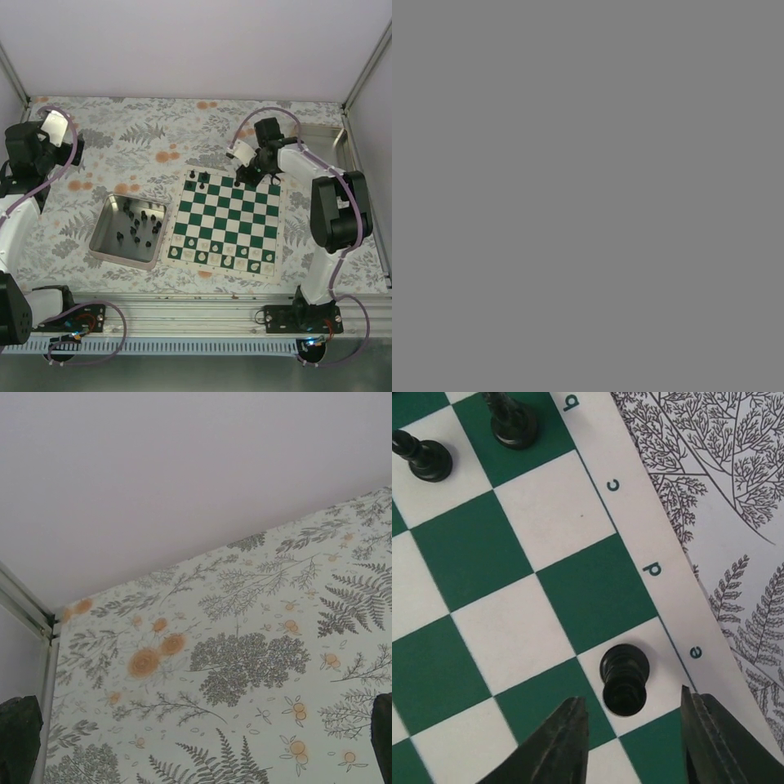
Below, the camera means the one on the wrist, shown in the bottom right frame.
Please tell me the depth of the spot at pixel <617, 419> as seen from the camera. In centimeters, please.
The spot at pixel <617, 419> sits about 14.0 cm away.
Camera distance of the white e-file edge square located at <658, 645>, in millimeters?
The white e-file edge square located at <658, 645> sits about 138 mm away.
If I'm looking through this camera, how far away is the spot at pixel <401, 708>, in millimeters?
It's 149 mm away.
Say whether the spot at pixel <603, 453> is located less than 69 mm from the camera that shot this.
No.
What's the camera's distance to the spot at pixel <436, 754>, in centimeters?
The depth is 14.7 cm.
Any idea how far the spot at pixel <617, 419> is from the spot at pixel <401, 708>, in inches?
About 5.7 in.
